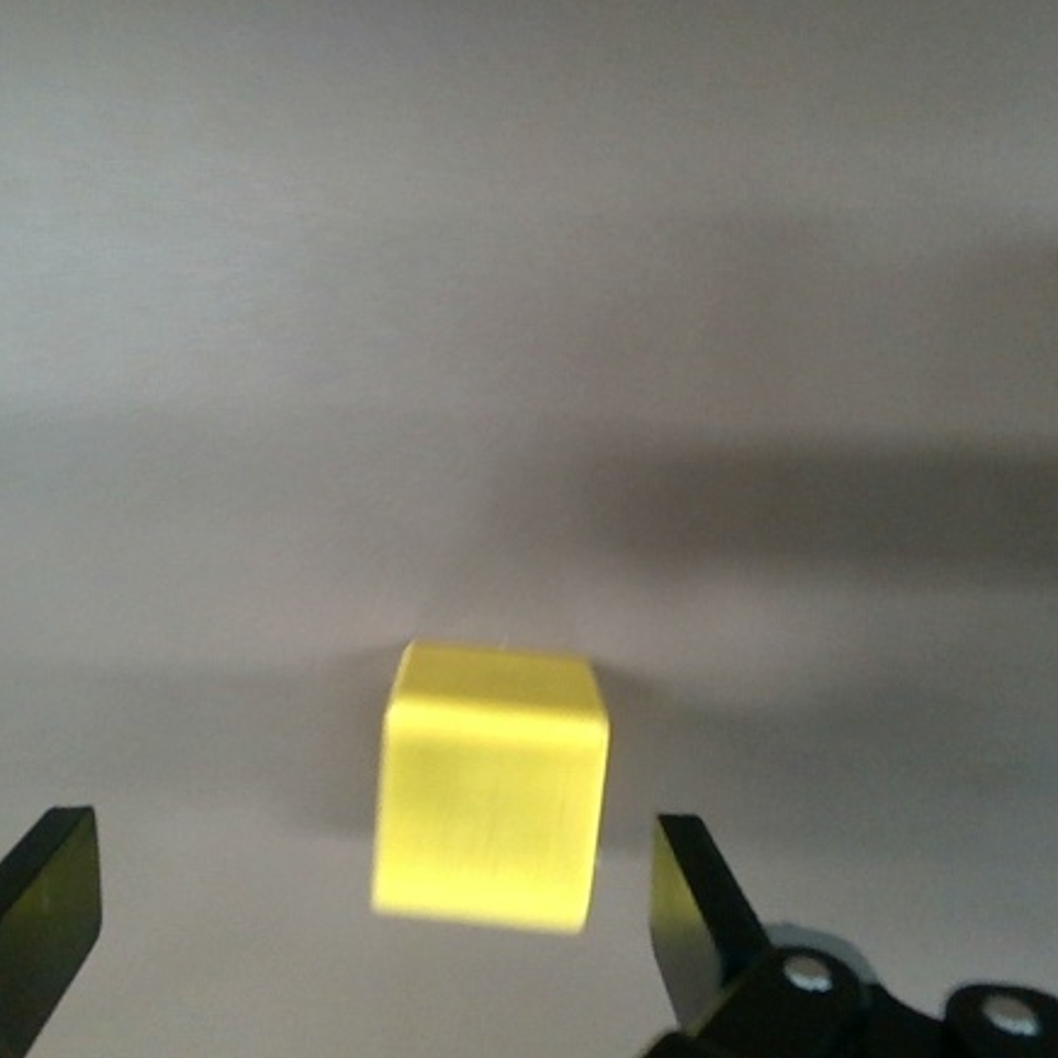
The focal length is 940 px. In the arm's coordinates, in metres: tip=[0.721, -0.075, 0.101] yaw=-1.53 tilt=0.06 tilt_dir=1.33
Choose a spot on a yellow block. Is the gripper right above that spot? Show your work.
Yellow block: at (497, 735)
Spot straight below the gripper: (407, 747)
Offset right in the picture ≈ 0.019 m
Offset up in the picture ≈ 0.002 m
Picture right, in the arm's axes = (cos(yaw), sin(yaw)) = (cos(-1.53), sin(-1.53)) = (0.041, -0.999)
Picture up, in the arm's axes = (-sin(yaw), cos(yaw)) = (0.999, 0.041)
Move = offset right * picture right + offset up * picture up = 0.019 * (0.041, -0.999) + 0.002 * (0.999, 0.041) = (0.003, -0.019) m
New position = tip + move = (0.721, -0.075) + (0.003, -0.019) = (0.724, -0.094) m
Distance to move = sqrt(0.003^2 + (-0.019)^2) = 0.019 m
Lined up (within 0.02 m)? 0.019 < 0.02, so yes
